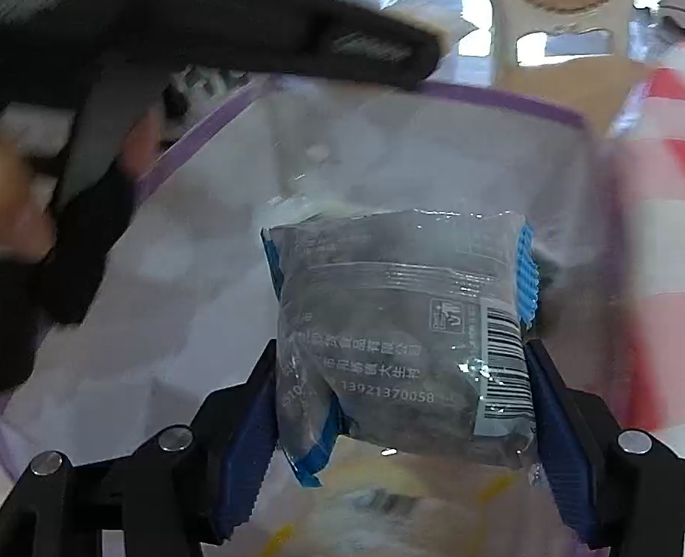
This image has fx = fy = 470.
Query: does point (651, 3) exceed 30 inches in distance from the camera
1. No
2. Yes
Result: 2. Yes
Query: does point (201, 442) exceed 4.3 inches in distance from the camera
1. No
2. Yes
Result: 1. No
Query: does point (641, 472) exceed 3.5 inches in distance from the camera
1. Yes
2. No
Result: 2. No
